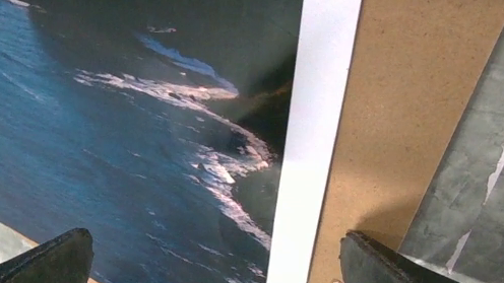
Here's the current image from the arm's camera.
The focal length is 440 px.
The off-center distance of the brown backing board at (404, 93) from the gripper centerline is 5cm to the right.
